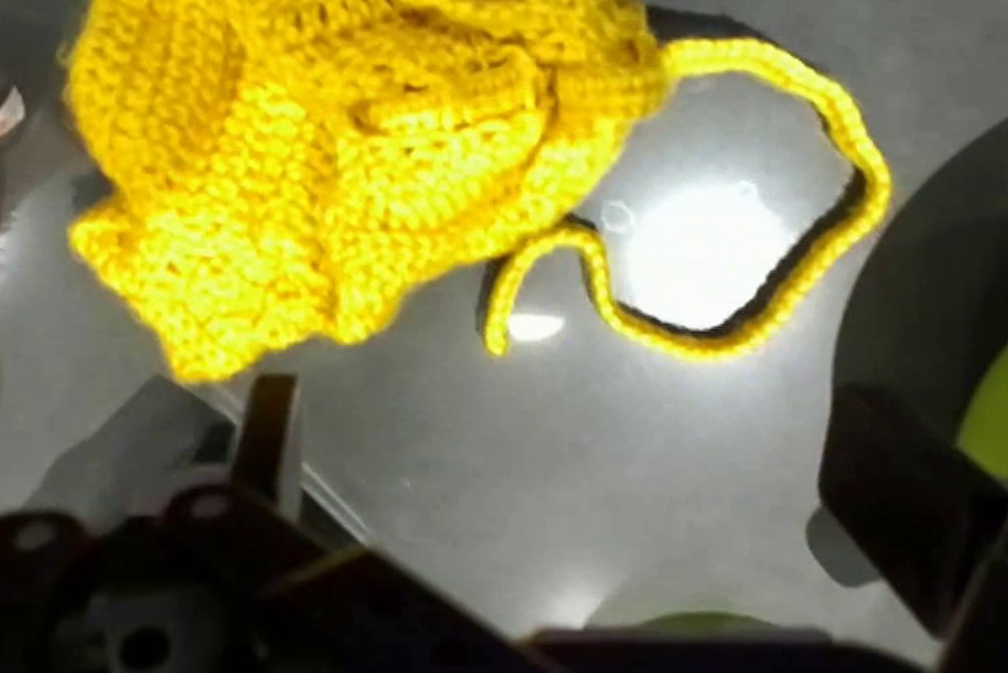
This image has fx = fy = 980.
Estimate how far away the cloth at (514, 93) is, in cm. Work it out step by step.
Physical size ≈ 23.0 cm
Edge pixels: (74, 116), (827, 78)
Size in the image = √((827 - 74)² + (116 - 78)²) = 754 px
Depth = focal length × physical size / size in the image = 980 × 23.0 / 754 = 29.9 cm
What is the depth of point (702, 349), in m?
0.337
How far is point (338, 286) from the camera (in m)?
0.299
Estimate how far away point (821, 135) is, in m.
0.320
